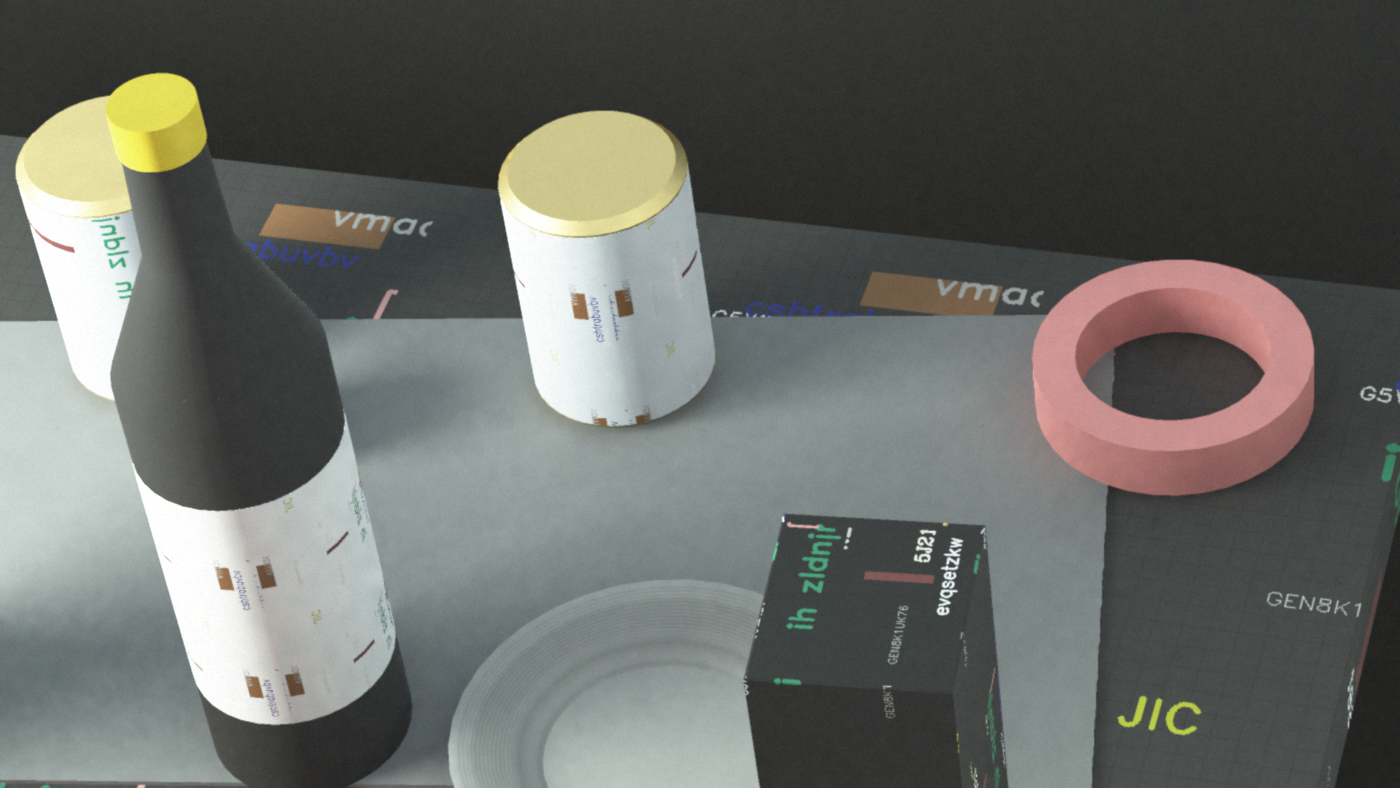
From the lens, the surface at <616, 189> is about 5.1 feet away.
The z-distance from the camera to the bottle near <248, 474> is 4.5 feet.
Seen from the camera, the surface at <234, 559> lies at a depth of 4.6 feet.
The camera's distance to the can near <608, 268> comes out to 5.1 feet.
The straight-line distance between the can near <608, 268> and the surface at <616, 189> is 0.1 feet.
